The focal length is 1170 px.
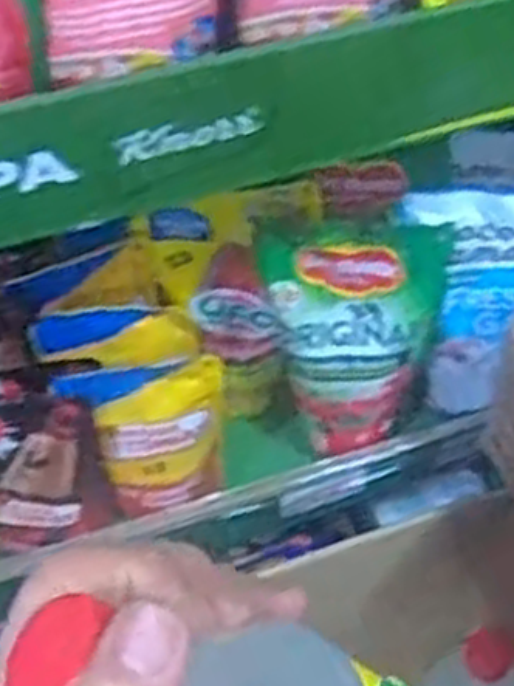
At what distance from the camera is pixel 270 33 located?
41.3 cm

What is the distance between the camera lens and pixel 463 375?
64.2 cm

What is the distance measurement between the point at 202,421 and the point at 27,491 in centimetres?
9.2

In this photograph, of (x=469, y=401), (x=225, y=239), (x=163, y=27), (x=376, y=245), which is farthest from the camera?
(x=469, y=401)

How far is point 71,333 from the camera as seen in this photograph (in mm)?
581

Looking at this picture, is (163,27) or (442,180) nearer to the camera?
(163,27)

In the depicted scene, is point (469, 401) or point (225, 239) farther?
point (469, 401)

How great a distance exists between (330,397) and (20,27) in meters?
0.299

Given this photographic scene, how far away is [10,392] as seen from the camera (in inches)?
22.32

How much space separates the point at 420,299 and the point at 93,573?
31.7 centimetres

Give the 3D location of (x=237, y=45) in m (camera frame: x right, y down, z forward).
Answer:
(-0.007, -0.106, 0.416)

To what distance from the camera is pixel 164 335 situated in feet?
1.928

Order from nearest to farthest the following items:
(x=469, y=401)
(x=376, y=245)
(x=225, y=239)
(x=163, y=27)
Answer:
(x=163, y=27)
(x=376, y=245)
(x=225, y=239)
(x=469, y=401)

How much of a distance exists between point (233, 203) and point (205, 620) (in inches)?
13.00

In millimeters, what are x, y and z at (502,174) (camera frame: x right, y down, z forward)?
(128, -88, 598)

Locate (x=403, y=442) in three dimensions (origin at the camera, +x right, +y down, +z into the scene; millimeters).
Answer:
(82, 56, 654)

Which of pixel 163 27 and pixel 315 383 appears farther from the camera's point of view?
pixel 315 383

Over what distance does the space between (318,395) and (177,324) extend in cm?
8.8

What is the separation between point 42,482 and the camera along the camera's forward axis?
0.584 metres

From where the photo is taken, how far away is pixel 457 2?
423 mm

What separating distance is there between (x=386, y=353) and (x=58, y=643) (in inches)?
13.66

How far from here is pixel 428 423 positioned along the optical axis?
2.259 feet

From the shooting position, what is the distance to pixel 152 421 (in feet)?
1.890
